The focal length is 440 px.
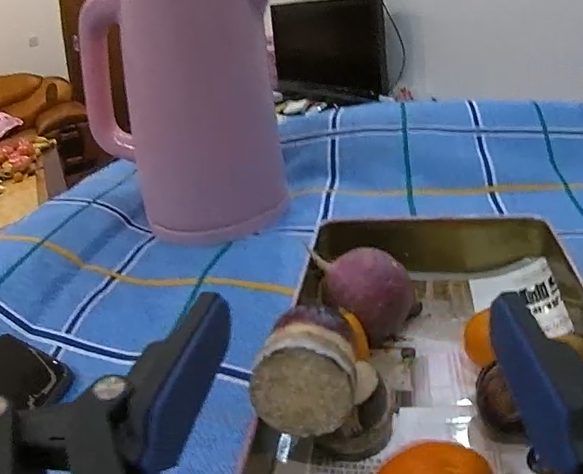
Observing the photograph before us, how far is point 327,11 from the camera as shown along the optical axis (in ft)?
5.979

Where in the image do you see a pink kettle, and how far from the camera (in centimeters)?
[199,96], 31.7 centimeters

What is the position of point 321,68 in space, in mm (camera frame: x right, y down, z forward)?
(135, -820, 2019)

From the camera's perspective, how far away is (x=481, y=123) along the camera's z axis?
422 mm

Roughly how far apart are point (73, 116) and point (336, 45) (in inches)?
87.02

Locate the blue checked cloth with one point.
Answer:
[513, 154]

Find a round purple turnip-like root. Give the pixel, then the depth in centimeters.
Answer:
[370, 286], 21.8 centimeters

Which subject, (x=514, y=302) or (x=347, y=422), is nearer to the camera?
(x=514, y=302)

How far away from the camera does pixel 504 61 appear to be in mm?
1392

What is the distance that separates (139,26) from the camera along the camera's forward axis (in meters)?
0.295

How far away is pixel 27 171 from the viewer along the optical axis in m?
1.715

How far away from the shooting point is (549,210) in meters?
0.336

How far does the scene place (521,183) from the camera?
0.375 meters

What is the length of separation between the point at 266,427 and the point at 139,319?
0.481ft

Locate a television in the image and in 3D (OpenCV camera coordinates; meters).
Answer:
[331, 48], at (0.170, -0.883, 1.911)

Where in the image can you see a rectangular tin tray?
(445, 239)

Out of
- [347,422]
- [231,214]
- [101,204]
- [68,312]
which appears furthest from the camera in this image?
[101,204]

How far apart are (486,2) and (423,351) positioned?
1588mm

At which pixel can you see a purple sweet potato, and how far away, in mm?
(310, 373), 141 mm

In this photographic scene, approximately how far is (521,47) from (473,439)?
1.564 meters

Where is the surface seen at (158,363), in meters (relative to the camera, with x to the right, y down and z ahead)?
(-0.030, 0.028, 0.091)

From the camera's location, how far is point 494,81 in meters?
1.462

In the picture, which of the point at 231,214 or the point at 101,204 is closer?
the point at 231,214
